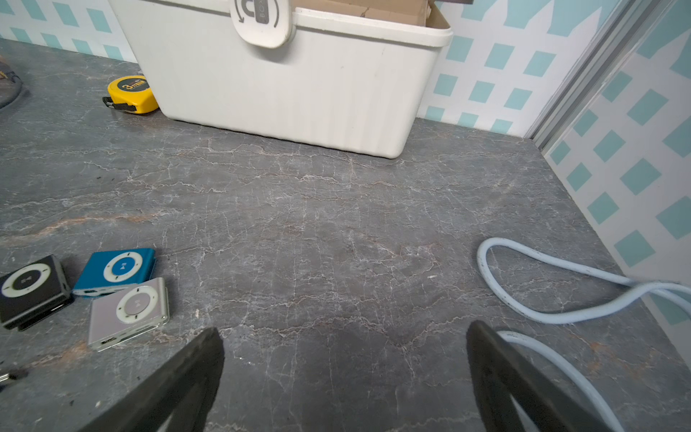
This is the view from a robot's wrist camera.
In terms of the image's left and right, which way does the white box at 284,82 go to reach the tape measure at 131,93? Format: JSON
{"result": "left"}
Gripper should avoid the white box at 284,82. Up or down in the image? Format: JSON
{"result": "down"}
